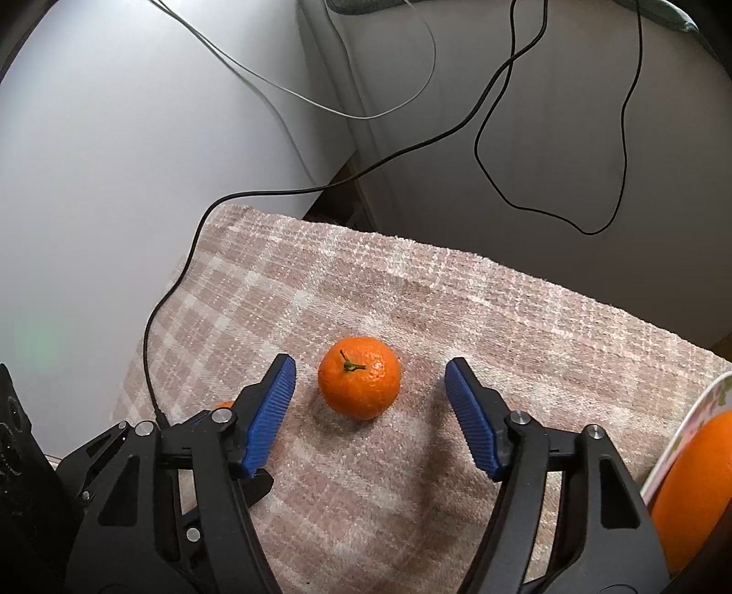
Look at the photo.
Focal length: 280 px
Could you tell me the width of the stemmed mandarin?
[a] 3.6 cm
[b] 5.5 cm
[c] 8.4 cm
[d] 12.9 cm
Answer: a
